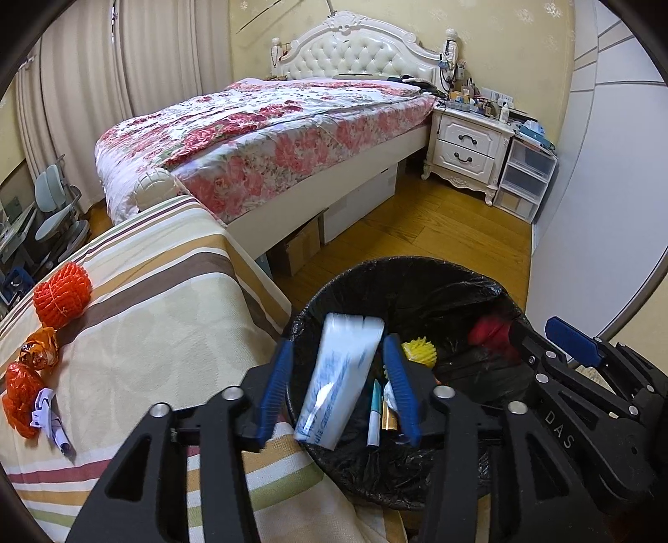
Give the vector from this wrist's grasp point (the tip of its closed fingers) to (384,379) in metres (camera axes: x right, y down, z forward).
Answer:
(0.063, 0.098, 0.193)

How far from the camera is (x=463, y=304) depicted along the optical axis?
11.57 inches

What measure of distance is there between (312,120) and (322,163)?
159mm

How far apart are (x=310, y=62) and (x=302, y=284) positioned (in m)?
2.210

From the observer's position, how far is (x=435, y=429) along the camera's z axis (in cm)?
6.2

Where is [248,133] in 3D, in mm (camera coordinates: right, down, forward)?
(-229, -378, 550)

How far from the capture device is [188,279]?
0.188 m

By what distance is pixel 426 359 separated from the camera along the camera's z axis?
310mm

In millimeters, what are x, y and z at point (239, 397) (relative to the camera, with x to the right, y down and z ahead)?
(-32, 37, 72)

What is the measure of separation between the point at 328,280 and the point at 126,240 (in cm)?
81.7

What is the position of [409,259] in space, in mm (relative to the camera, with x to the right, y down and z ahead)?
(86, -26, 298)

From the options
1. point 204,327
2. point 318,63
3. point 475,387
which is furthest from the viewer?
point 318,63

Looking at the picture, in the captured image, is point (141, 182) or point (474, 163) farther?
point (474, 163)

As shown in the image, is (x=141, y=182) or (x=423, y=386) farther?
(x=141, y=182)

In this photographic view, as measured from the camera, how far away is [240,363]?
145 mm

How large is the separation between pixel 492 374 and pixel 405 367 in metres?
0.227

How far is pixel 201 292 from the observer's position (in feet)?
0.589

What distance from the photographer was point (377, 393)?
0.294 metres

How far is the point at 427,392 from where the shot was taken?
0.254 ft

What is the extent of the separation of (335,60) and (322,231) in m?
1.807

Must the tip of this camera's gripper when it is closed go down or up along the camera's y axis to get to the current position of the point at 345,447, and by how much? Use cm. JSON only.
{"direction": "down", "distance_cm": 12.5}

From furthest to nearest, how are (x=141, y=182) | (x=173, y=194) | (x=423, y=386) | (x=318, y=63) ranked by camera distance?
(x=318, y=63), (x=173, y=194), (x=141, y=182), (x=423, y=386)

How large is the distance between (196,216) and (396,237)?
105.3cm

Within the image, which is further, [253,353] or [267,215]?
[267,215]

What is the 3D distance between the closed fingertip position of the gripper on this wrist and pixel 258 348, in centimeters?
7.3

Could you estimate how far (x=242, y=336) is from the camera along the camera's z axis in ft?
0.539

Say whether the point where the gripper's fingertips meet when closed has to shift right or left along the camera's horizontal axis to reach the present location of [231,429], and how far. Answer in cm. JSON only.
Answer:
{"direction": "left", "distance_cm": 3.0}
